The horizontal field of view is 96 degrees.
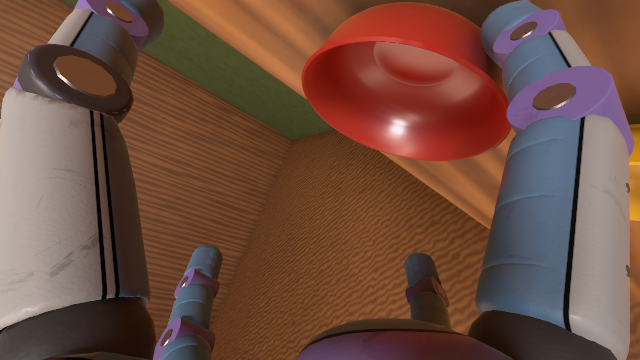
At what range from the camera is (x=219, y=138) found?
2.597 meters

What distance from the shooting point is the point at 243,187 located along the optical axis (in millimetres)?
2714

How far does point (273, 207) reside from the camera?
2.629 m

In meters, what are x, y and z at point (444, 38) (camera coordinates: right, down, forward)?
(0.051, -0.058, 0.120)

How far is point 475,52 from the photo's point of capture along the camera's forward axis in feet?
0.400

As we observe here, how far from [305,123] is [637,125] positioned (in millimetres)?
2337

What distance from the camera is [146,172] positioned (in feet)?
7.539

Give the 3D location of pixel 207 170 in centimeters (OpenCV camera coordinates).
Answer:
(-97.8, -8.3, 254.3)

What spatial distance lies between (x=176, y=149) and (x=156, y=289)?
1136mm

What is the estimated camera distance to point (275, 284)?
2041mm

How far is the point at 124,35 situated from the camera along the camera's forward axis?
93 millimetres

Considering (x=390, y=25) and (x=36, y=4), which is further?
(x=36, y=4)

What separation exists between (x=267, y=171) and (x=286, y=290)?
126.7 centimetres

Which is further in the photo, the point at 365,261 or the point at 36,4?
the point at 36,4

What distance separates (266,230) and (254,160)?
2.244 feet

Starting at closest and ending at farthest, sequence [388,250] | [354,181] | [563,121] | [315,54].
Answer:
[563,121] < [315,54] < [388,250] < [354,181]

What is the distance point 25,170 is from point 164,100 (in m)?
2.682

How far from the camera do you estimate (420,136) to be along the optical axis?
220mm

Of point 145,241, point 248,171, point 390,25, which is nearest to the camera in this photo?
point 390,25

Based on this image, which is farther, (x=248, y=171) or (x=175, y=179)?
(x=248, y=171)

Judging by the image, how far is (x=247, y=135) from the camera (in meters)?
2.734

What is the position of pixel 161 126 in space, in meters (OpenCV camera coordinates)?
(-1.276, -0.431, 2.353)

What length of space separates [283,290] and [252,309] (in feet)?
1.287
